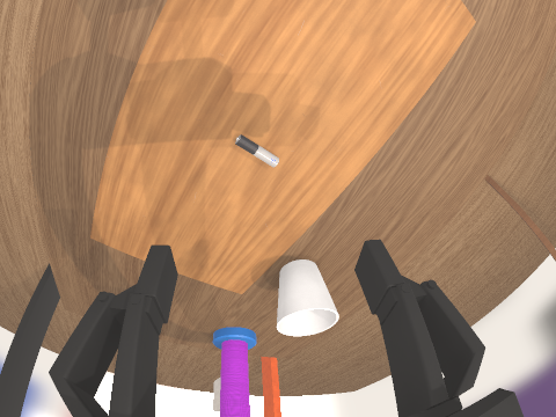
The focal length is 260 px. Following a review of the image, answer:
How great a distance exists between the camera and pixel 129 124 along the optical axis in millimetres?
206

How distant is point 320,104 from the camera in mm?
221

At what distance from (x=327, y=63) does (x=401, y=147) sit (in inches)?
4.87

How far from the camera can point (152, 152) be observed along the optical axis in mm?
228

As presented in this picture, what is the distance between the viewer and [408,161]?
26.9 cm

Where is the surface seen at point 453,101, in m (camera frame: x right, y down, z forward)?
(0.197, -0.116, 0.226)

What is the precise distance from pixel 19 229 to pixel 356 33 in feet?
6.38

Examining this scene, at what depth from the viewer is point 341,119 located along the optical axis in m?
0.23

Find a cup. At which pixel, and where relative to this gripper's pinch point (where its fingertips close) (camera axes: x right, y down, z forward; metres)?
(301, 297), offset (0.033, 0.079, 0.169)

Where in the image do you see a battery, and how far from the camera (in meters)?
(256, 151), 0.232 meters

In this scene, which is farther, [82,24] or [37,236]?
[37,236]

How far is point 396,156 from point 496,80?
17.4 centimetres

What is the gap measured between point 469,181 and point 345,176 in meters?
0.20

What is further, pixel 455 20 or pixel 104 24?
pixel 455 20

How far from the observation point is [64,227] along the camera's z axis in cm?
27.0

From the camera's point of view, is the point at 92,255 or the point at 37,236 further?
the point at 37,236

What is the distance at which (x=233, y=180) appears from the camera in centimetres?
26.0

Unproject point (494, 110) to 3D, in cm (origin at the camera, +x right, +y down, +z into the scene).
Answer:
(27.7, -12.0, 23.3)

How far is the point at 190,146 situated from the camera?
0.757 ft
